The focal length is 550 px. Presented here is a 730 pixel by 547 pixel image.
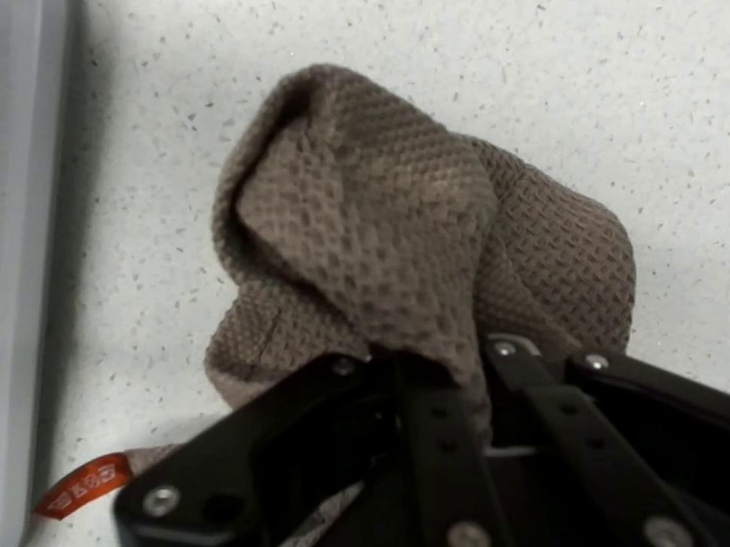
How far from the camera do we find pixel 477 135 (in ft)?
0.78

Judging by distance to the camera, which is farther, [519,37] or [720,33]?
[720,33]

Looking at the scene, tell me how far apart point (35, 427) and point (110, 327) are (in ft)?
0.16

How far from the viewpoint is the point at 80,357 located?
22.3 cm

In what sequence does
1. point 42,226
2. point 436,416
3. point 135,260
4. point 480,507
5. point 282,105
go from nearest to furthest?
point 480,507 < point 436,416 < point 282,105 < point 42,226 < point 135,260

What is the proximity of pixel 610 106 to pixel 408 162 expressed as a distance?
0.496 feet

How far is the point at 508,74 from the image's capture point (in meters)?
0.23

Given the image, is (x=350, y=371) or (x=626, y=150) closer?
(x=350, y=371)

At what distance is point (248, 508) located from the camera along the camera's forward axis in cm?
8.2

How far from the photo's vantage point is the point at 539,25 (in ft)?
0.75

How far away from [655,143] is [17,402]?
290 mm

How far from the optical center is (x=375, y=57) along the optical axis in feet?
0.71

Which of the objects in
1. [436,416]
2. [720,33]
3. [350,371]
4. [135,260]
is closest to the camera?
[436,416]

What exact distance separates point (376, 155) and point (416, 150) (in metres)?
0.01

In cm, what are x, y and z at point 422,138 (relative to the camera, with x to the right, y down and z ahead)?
(1.5, -3.5, 14.3)

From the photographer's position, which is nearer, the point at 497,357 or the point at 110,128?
the point at 497,357

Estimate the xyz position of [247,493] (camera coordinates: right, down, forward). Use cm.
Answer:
(-1.8, 3.4, 8.4)

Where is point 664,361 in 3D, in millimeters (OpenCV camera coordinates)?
(155, 46, 299)

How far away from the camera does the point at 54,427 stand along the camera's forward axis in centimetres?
22.9

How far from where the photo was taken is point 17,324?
0.20 m

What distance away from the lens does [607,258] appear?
175 millimetres
